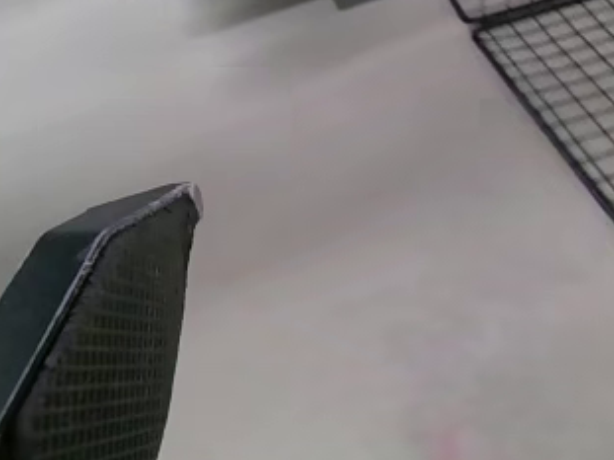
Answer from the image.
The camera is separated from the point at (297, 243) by 0.289 m.
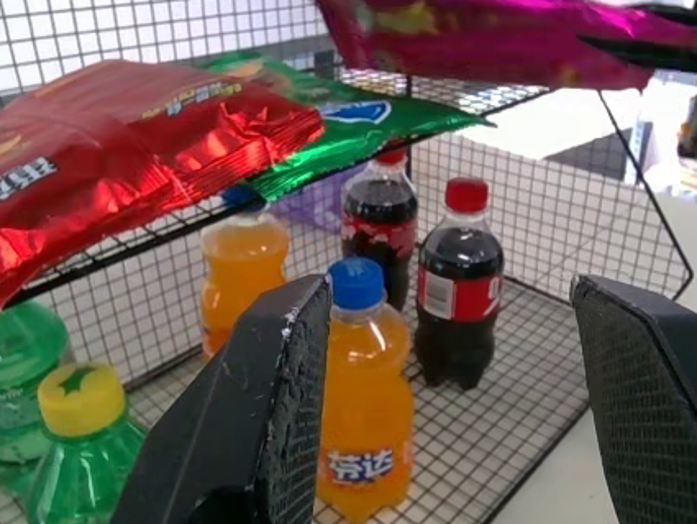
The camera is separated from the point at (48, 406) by 0.253 m.
